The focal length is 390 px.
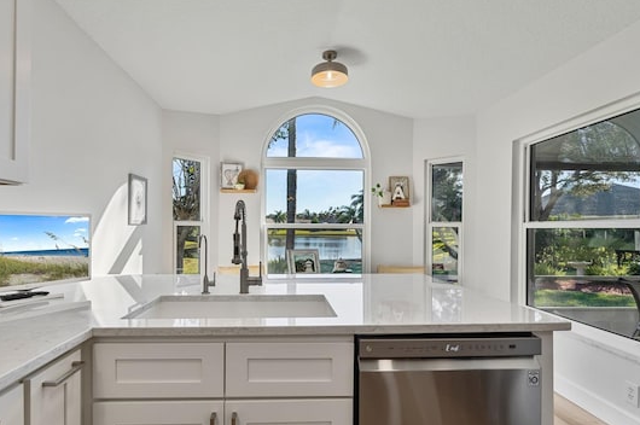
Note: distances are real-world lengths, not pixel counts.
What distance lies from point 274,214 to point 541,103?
2.77 m

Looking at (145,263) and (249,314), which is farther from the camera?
(145,263)

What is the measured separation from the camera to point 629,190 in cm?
259

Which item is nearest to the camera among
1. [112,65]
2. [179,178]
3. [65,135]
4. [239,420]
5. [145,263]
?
[239,420]

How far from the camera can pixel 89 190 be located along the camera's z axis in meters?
2.53

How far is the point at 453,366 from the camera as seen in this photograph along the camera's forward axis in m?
1.32

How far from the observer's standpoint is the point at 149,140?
12.0 ft

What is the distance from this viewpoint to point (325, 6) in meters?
2.66

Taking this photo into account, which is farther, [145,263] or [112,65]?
[145,263]

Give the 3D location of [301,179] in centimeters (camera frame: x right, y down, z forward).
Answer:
(-23, -38, 456)

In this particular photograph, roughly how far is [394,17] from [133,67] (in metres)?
2.05

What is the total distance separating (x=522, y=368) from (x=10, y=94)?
197 cm

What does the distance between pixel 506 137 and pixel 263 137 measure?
2479mm

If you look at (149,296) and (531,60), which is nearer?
(149,296)

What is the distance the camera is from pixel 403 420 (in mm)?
1289

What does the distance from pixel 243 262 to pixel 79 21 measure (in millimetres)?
1924

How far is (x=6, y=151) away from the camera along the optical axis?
48.6 inches

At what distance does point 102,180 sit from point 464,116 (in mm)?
3630

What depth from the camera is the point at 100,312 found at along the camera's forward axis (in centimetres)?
141

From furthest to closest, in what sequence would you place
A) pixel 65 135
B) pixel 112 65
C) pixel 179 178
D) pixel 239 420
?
pixel 179 178
pixel 112 65
pixel 65 135
pixel 239 420

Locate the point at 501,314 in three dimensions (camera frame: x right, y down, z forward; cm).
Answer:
(68, 39, 148)

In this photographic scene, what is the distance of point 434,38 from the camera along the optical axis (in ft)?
9.71

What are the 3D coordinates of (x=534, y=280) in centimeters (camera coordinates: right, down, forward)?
(186, 60, 346)
